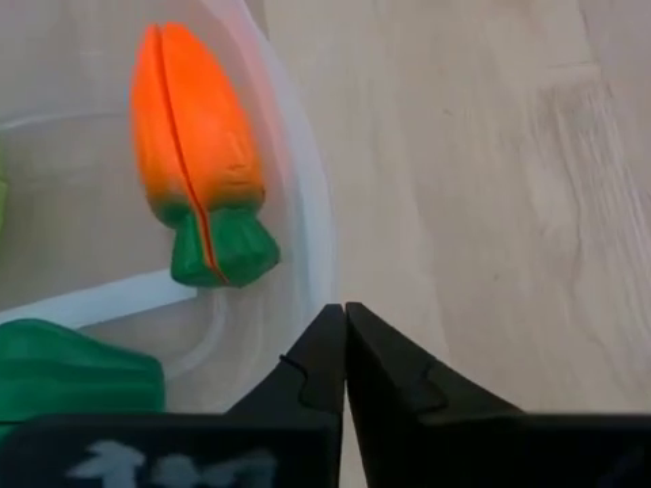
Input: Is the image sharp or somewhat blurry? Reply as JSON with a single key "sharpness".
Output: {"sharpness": "somewhat blurry"}
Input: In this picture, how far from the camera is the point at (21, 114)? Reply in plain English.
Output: In camera coordinates, the point at (21, 114) has a depth of 16 centimetres.
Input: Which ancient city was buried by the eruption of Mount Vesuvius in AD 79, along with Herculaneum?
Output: Pompeii was buried along with Herculaneum.
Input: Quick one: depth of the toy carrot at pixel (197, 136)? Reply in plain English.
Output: Along the camera's viewing axis, the toy carrot at pixel (197, 136) is 12 centimetres out.
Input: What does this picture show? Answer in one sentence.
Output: A dark gripper is seen from above near a translucent container that holds a toy carrot and a green object, on a pale wood-look surface.
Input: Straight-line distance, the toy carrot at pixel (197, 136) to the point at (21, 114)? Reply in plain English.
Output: Taking depth into account, the toy carrot at pixel (197, 136) and the point at (21, 114) are 9 centimetres apart.
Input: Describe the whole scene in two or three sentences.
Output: A translucent container with a rounded rim sits on the left, holding an orange toy carrot with a green top and a dark green object that is partly out of view. The right side is a light wood-look surface with nothing on it. Black gripper fingers come in from the bottom edge and meet at a point.
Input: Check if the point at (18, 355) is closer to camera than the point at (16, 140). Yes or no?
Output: yes
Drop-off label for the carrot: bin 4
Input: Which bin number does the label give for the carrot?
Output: Bin 4
